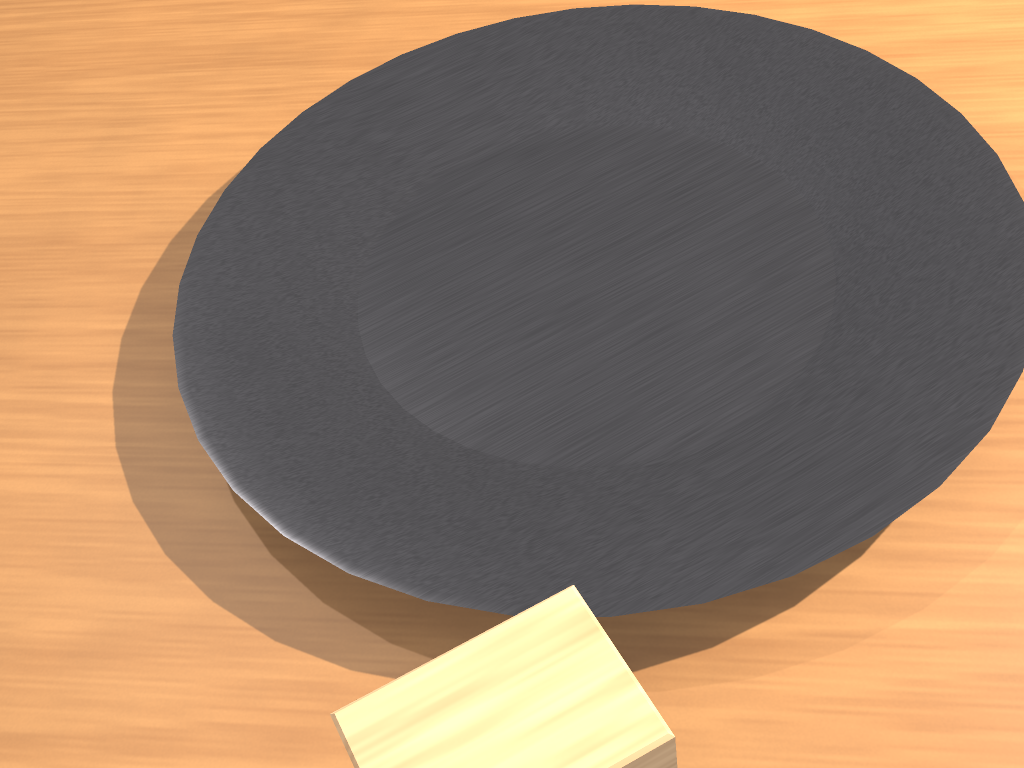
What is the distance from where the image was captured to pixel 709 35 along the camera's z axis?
450 mm

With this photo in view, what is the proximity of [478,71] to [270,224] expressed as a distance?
0.335 feet

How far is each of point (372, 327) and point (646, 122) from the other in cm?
12.8

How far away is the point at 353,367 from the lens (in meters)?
0.378

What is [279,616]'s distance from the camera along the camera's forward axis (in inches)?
12.99

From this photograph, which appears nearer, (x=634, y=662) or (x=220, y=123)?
(x=634, y=662)

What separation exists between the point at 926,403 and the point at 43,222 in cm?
31.7

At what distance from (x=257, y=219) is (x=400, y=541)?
14.6cm

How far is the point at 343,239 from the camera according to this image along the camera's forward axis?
1.362 ft

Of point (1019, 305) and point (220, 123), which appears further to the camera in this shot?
point (220, 123)

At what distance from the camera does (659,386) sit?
1.179ft

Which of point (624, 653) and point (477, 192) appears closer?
point (624, 653)

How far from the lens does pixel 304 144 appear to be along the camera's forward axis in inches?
17.26

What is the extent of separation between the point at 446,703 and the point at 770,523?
0.110 meters

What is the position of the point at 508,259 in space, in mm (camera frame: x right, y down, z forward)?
(-1, -41, 403)

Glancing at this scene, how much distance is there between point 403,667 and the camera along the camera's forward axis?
1.034ft

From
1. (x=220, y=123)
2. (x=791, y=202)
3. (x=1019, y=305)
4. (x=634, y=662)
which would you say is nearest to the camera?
(x=634, y=662)

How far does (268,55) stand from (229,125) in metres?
0.046

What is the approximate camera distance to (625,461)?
0.343m

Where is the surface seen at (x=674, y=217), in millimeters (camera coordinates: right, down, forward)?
(54, -55, 405)

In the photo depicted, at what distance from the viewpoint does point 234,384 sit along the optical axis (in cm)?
36.7

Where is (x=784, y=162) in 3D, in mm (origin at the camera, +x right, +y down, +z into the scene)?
(92, -75, 414)

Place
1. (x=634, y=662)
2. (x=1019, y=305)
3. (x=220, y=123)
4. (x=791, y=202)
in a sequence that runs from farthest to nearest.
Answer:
(x=220, y=123) > (x=791, y=202) > (x=1019, y=305) > (x=634, y=662)
